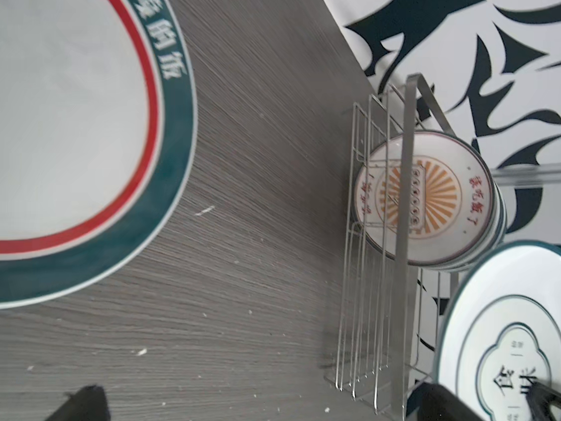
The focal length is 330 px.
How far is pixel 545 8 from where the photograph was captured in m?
0.477

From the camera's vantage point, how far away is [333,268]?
48.5 cm

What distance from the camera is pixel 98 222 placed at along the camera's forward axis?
18.5cm

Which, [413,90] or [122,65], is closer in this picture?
[122,65]

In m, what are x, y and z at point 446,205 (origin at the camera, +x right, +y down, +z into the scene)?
(0.222, -0.006, 0.468)

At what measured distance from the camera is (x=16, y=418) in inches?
7.08

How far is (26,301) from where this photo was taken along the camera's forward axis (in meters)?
0.145

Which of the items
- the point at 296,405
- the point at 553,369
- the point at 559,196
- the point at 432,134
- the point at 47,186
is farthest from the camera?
the point at 559,196

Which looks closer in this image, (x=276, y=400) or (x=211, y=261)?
(x=211, y=261)

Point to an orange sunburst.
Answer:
(420,199)

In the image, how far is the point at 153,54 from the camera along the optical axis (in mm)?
212

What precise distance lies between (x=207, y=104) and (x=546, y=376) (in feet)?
1.141

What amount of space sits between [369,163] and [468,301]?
238 millimetres

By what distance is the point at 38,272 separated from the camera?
0.154m

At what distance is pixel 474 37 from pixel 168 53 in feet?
1.678

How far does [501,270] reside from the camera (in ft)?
0.817

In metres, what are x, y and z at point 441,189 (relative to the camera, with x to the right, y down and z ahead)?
(0.219, -0.027, 0.475)

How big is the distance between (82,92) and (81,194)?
57 mm
